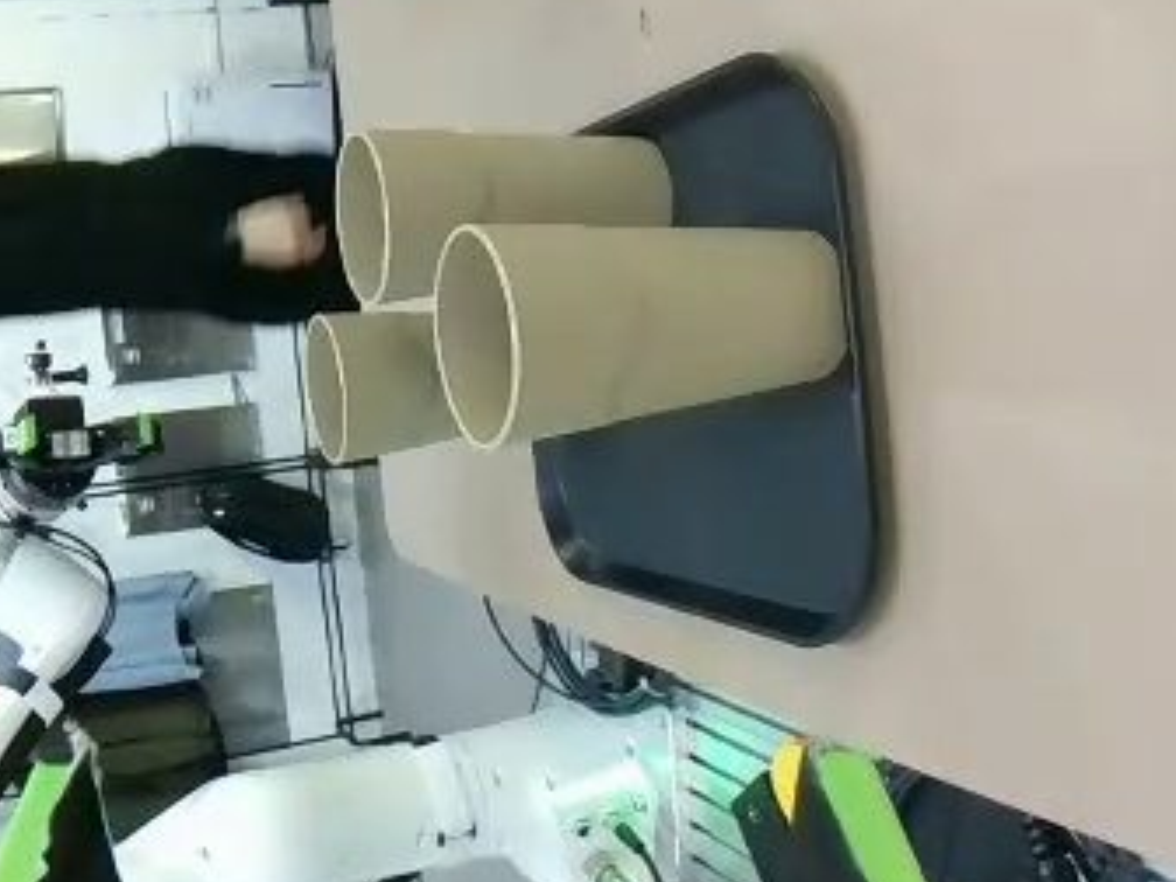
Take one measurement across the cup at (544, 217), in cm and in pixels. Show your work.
True size ≈ 17.1 cm
Opposite edges: (337, 217), (670, 217)
Apparent size = 670 - 337 = 333 px
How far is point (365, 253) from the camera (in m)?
0.648
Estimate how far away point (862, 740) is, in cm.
53.3
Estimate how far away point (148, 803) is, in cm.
401.3
